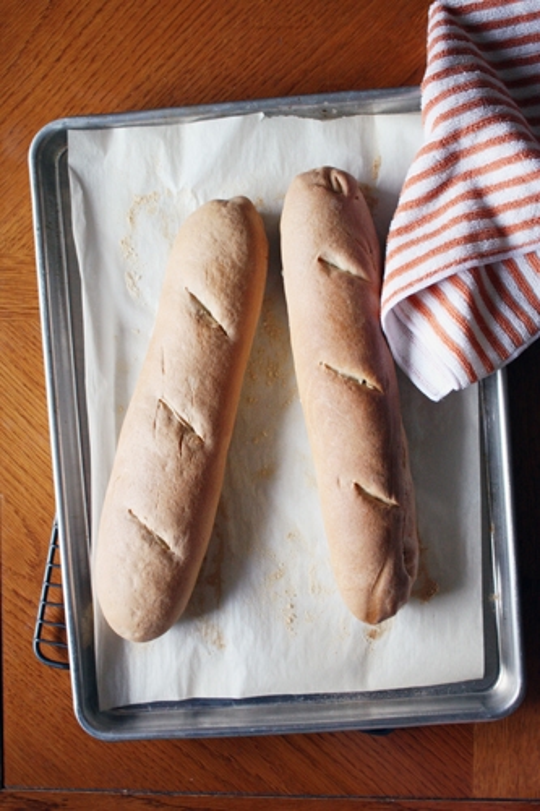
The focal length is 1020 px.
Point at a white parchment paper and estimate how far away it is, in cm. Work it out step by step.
Pixel: (268, 454)
Opposite edges: (185, 124), (336, 688)
Size in pixels = sqrt((336 - 185)**2 + (688 - 124)**2) = 584 px
Physical size ~ 43.2 cm
Distance from the camera = focal length * physical size / size in pixels = 1020 * 43.2 / 584 = 75.5 cm
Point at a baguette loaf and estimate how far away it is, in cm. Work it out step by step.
Pixel: (349, 391)
Opposite edges: (317, 171), (381, 618)
Size in pixels = sqrt((381 - 317)**2 + (618 - 171)**2) = 452 px
Physical size ~ 31.9 cm
Distance from the camera = focal length * physical size / size in pixels = 1020 * 31.9 / 452 = 72.0 cm
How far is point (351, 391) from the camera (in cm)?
71.8
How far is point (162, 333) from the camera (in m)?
0.743
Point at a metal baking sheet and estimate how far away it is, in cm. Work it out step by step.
Pixel: (73, 487)
Opposite edges: (44, 132), (380, 725)
Size in pixels = sqrt((380 - 44)**2 + (725 - 132)**2) = 682 px
Physical size ~ 50.3 cm
Distance from the camera = focal length * physical size / size in pixels = 1020 * 50.3 / 682 = 75.2 cm
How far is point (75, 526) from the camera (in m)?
0.763
